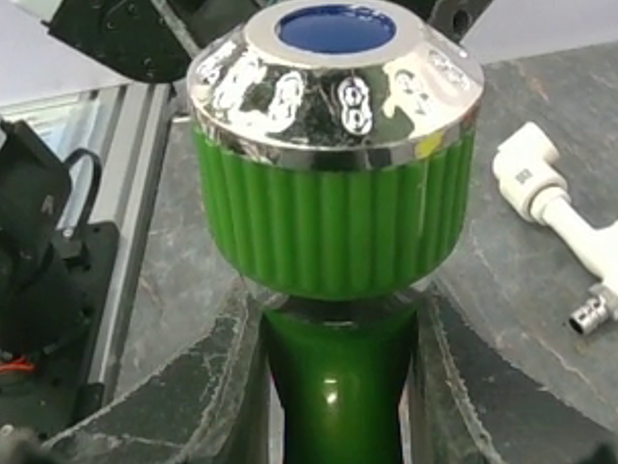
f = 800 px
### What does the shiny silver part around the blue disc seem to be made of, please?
Chrome or polished metal

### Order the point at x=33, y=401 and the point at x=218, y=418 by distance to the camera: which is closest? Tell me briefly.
the point at x=218, y=418

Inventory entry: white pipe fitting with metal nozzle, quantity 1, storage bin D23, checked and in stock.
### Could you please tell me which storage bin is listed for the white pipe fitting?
Bin D23

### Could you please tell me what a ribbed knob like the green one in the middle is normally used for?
It is normally gripped and turned by hand to adjust or operate something.

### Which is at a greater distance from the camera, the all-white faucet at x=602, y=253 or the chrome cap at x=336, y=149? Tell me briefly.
Probably the all-white faucet.

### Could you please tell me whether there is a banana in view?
No, there isn't.

